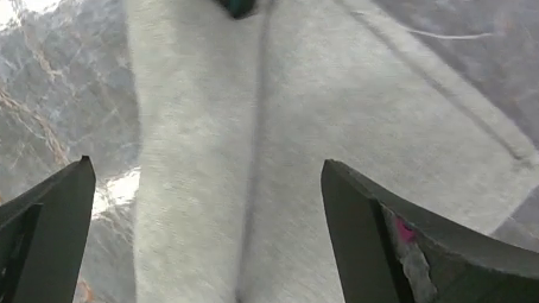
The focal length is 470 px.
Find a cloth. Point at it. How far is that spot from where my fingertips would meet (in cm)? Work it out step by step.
Where the fingertips would meet: at (206, 173), depth ≈ 14.9 cm
Cloth: at (290, 88), depth ≈ 22.7 cm
Ahead = object depth - fingertip depth = 22.7 - 14.9 = 7.8 cm
Right of the fingertips ≈ 4.0 cm
Down from the fingertips ≈ -3.0 cm
Straight-line distance = sqrt(ahead^2 + right^2 + down^2) = sqrt(7.8^2 + 4.0^2 + (-3.0)^2) = 9.3 cm
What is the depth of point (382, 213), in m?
0.100
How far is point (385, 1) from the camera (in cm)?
21.8
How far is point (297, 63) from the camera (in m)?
0.224
